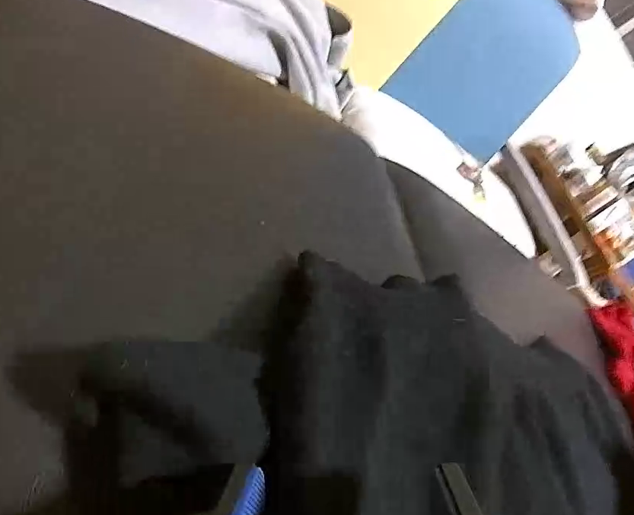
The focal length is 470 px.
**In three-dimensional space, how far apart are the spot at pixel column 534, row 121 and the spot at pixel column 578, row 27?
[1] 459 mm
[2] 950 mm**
1

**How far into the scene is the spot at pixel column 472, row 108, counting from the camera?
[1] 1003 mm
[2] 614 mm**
1

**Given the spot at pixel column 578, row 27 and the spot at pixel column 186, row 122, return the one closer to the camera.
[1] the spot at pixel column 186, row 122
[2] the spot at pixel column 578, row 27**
1

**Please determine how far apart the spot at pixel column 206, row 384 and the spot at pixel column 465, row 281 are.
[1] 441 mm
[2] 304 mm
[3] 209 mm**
2

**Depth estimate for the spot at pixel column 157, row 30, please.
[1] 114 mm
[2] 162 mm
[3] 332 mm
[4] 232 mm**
3

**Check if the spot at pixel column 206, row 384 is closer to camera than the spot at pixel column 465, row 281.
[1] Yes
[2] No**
1

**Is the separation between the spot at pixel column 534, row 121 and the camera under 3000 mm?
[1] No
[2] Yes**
2

